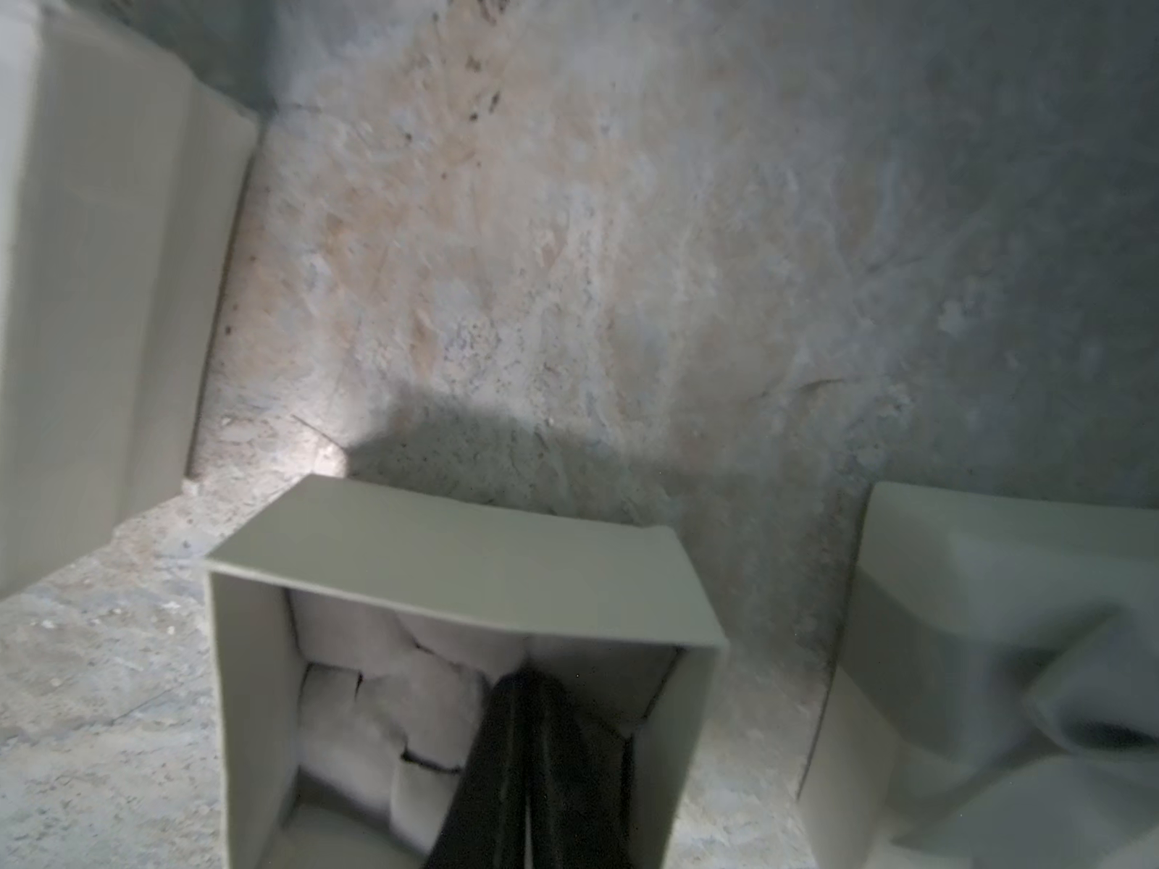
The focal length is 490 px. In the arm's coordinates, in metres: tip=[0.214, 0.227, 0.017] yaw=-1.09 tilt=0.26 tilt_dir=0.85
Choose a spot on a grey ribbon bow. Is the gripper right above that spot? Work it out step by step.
Grey ribbon bow: at (1067, 807)
Where the gripper would land: (526, 663)
Offset right in the picture ≈ 0.085 m
Offset up in the picture ≈ 0.002 m
Picture right, in the arm's axes = (cos(yaw), sin(yaw)) = (cos(-1.09), sin(-1.09)) = (0.462, -0.887)
Picture up, in the arm's axes = (-sin(yaw), cos(yaw)) = (0.887, 0.462)
Move = offset right × picture right + offset up × picture up = 0.085 × (0.462, -0.887) + 0.002 × (0.887, 0.462) = (0.041, -0.074) m
Goal = tip + move = (0.214, 0.227) + (0.041, -0.074) = (0.255, 0.153) m
Length of the move = √(0.041² + (-0.074)²) = 0.085 m
Lined up (within 0.02 m)? 0.085 ≥ 0.02, so no
